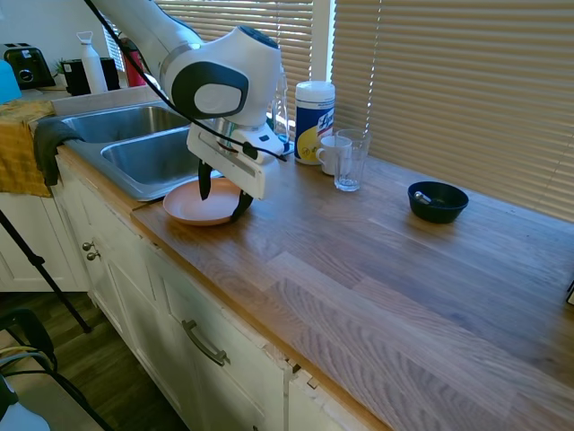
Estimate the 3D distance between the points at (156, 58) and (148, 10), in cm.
6.2
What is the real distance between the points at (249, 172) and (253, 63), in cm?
18.2
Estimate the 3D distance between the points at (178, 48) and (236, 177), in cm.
23.0
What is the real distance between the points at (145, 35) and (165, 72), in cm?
8.0
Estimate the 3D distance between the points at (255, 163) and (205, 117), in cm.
11.7
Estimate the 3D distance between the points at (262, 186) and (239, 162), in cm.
6.4
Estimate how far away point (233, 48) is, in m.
0.484
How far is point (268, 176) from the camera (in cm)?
59.2
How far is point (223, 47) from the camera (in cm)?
48.0
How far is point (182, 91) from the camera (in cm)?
46.6
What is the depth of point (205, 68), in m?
0.460
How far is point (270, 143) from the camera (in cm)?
58.8
